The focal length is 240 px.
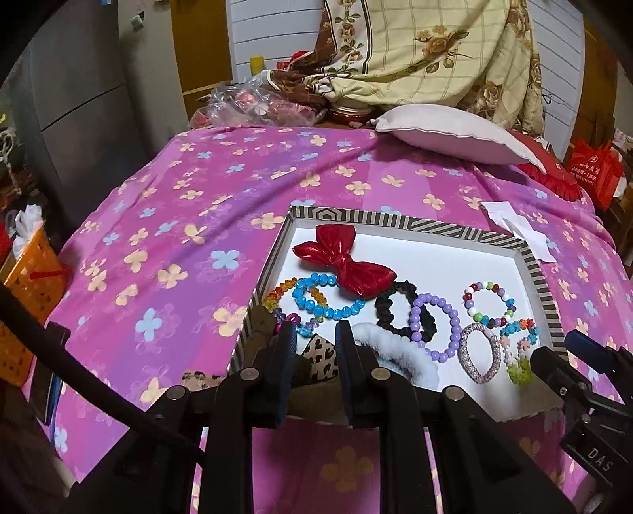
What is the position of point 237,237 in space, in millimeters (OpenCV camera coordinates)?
(-107, -38, 315)

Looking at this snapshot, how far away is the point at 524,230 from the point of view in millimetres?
281

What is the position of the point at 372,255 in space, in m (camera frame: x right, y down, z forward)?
(0.066, -0.012, 0.283)

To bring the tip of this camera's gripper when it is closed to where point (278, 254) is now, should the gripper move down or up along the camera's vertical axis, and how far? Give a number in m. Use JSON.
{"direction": "up", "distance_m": 0.047}

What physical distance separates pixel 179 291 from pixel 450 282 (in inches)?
12.57

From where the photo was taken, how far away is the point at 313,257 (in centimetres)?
25.0

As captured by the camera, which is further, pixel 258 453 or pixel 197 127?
pixel 197 127

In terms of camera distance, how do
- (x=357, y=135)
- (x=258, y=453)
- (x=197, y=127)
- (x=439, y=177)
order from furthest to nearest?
1. (x=197, y=127)
2. (x=357, y=135)
3. (x=439, y=177)
4. (x=258, y=453)

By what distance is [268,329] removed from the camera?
0.189m

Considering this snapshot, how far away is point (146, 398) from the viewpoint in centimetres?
17.0

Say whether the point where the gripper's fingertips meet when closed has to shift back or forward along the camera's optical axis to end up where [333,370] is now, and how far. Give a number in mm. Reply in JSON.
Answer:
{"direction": "forward", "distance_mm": 64}

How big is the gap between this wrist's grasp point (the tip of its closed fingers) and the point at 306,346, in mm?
89

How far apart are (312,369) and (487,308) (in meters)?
0.206

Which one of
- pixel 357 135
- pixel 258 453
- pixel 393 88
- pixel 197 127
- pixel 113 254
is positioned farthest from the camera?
pixel 197 127

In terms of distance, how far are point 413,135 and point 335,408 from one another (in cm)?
47.1

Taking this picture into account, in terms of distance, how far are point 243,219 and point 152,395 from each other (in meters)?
0.260

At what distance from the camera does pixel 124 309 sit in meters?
0.234

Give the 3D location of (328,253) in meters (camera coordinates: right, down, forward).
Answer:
(0.013, -0.013, 0.257)

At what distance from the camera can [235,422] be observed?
2.16 inches

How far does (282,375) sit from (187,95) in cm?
146.8

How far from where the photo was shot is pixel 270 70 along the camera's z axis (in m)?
0.679

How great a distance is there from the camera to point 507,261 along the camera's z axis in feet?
0.881

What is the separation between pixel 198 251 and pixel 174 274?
46mm

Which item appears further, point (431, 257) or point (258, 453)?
point (431, 257)

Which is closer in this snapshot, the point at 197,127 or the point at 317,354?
the point at 317,354

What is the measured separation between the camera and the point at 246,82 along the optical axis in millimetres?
733

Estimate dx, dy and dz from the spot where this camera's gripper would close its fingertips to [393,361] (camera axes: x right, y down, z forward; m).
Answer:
(0.057, 0.037, 0.034)
